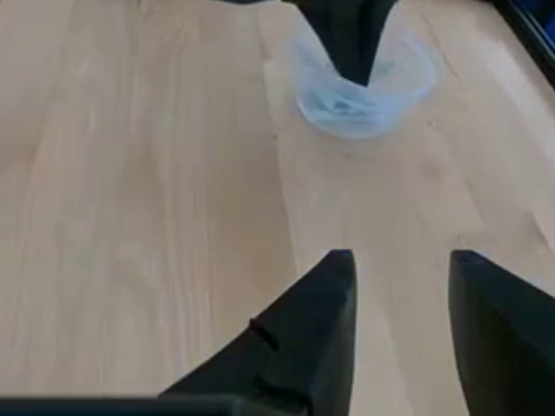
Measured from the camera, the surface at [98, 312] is 29.5 centimeters away.
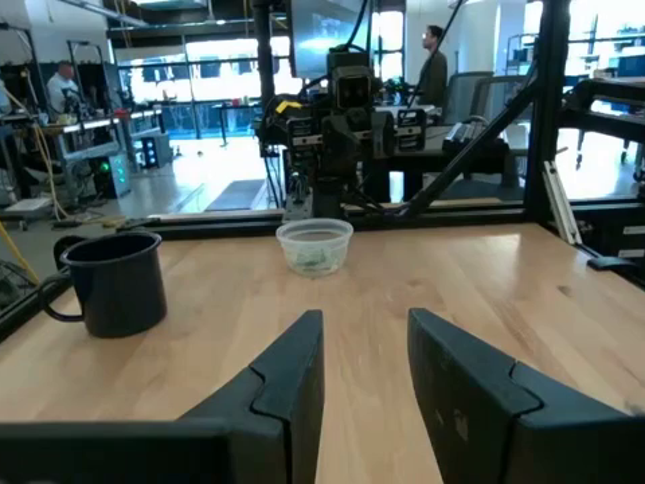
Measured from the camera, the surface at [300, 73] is 119.6 centimeters away.
